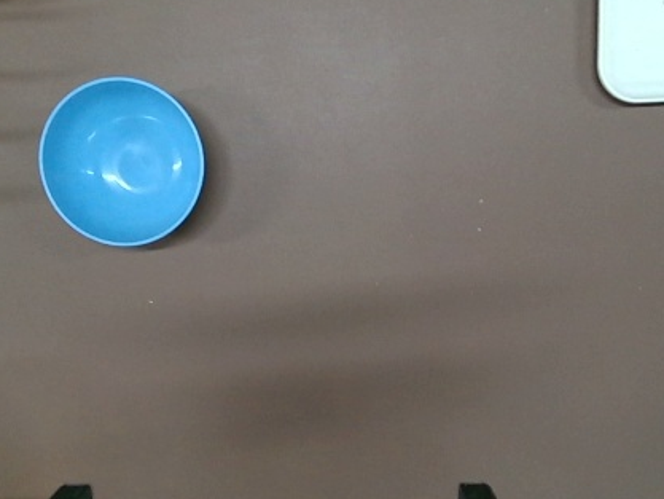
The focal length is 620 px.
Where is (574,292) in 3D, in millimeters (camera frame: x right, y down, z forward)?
(215, 38, 551)

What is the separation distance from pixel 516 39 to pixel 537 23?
2.1 cm

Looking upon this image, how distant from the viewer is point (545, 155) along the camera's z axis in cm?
53.7

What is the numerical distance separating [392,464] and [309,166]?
28.4cm

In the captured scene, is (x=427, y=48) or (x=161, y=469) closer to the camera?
(x=427, y=48)

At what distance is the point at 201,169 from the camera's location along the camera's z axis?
499 mm

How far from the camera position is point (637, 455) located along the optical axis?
568 mm

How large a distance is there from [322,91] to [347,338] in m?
0.218

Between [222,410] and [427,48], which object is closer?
[427,48]

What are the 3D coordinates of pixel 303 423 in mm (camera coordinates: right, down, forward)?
(-27, 161, 567)

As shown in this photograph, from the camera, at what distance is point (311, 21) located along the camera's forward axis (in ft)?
1.723

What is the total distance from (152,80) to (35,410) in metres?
0.324

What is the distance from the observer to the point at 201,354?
0.560 m

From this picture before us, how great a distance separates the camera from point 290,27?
52.6 cm

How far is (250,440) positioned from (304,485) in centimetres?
6.7

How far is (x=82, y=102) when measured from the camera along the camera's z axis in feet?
1.625

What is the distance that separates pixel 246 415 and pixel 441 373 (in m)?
0.184

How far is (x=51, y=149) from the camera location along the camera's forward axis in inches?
19.53

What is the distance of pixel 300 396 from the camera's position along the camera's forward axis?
22.19 inches

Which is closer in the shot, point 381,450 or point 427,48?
point 427,48

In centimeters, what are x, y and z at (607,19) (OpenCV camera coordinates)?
(23.0, -19.2, 52.3)
